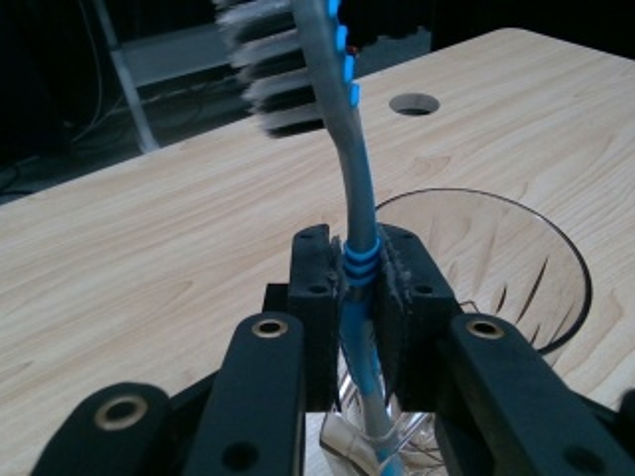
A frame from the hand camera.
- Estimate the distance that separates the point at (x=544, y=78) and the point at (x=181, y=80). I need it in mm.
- 1712 millimetres.
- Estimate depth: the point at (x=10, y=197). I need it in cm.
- 142.5 centimetres.
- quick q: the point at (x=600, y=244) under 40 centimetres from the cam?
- Yes.
